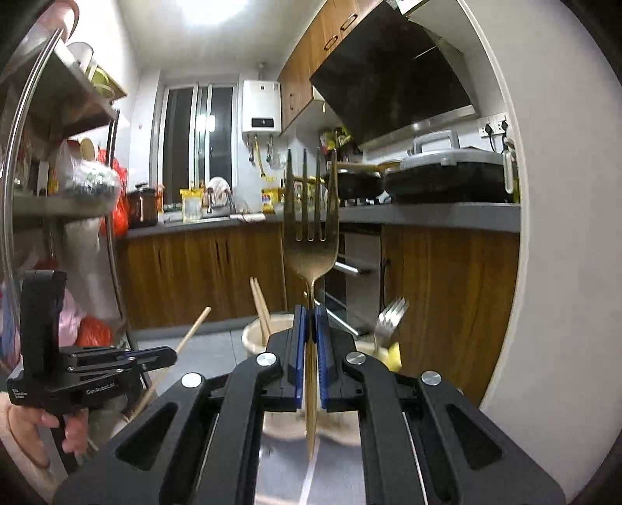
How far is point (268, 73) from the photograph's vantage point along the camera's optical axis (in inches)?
73.44

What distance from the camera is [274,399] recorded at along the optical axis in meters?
0.066

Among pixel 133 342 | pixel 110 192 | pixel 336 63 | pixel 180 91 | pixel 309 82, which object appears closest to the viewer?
pixel 110 192

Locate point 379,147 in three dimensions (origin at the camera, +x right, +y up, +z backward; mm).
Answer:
(460, 691, -1388)

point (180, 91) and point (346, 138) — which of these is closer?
point (346, 138)

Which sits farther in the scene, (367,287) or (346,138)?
(346,138)

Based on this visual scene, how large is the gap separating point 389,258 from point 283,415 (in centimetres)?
49.8

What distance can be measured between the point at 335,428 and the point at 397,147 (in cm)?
140.8

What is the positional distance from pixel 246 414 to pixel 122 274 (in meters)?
1.717

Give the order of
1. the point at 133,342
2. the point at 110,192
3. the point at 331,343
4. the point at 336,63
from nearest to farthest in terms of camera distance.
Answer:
the point at 331,343 < the point at 110,192 < the point at 133,342 < the point at 336,63

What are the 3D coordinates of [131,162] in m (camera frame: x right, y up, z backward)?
(-1.470, 0.769, -1.482)

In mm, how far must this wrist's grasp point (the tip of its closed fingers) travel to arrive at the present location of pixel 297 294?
1322

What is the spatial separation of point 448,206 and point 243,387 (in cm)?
45.6

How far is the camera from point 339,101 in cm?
127.0

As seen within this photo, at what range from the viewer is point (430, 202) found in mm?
452

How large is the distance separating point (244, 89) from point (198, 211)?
118.9cm

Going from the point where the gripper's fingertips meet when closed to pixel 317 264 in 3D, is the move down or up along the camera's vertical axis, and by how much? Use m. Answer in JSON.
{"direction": "up", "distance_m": 0.031}

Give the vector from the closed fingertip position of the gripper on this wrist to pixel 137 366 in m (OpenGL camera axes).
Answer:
(-0.146, -0.059, -0.019)

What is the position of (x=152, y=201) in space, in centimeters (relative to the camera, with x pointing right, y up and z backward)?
(-111.3, 38.3, -142.7)

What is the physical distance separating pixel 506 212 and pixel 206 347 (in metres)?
1.627

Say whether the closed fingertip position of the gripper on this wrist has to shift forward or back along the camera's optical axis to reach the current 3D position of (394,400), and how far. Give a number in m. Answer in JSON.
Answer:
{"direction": "back", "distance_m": 0.070}

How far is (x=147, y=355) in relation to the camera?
0.170 m

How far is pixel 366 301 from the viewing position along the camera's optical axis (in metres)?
0.750

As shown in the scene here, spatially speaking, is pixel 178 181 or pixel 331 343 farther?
pixel 178 181

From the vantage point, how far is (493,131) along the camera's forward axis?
652 mm

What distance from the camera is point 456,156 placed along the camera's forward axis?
0.381 meters

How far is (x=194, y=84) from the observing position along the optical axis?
178.9 cm
